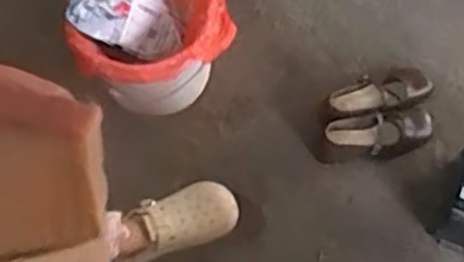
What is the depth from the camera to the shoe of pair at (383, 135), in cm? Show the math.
Opposite edges: (320, 142), (433, 130)
Real size parallel to the image plane ≈ 23.0 cm
Size in the image = √((433 - 320)² + (142 - 130)²) = 114 px
Focal length ≈ 680 px
Depth = focal length × real size / size in the image = 680 × 23.0 / 114 = 137.2 cm
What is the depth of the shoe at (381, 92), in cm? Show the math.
Opposite edges: (326, 99), (433, 84)
Real size parallel to the image plane ≈ 22.7 cm
Size in the image = √((433 - 326)² + (99 - 84)²) = 108 px
Depth = focal length × real size / size in the image = 680 × 22.7 / 108 = 142.9 cm
